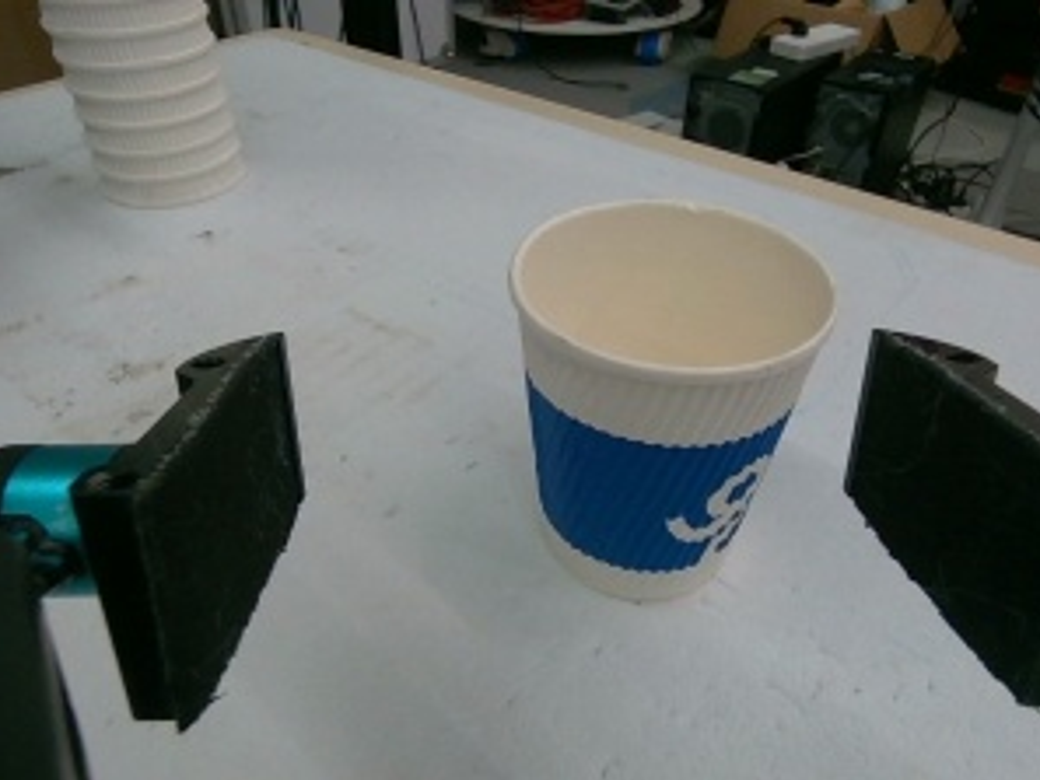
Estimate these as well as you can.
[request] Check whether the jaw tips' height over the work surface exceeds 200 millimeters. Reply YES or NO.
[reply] NO
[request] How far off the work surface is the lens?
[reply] 183 millimeters
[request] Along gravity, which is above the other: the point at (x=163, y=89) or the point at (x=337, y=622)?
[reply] the point at (x=163, y=89)
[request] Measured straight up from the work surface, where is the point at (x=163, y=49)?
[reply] 79 millimeters
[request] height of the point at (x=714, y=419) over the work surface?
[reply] 73 millimeters
